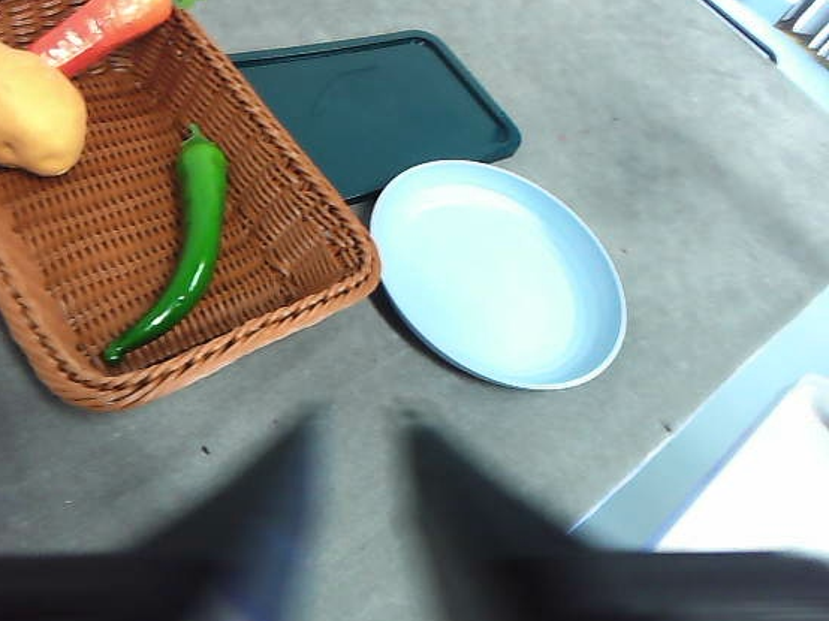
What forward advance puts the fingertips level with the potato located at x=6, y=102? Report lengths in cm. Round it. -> Around 27cm forward.
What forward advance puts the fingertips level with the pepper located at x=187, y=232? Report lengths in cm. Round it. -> Around 28cm forward.
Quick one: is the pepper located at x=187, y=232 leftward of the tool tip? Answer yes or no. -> Yes
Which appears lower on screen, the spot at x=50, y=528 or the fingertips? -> The spot at x=50, y=528 is lower in the picture.
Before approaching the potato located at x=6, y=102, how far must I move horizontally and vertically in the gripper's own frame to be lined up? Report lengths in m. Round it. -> Go 0.19m left and 0.03m up.
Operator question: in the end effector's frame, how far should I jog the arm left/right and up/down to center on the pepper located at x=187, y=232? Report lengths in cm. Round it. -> Move 10cm left and 4cm down.
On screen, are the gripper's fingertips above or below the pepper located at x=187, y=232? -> The gripper's fingertips appear below the pepper located at x=187, y=232 in the image.
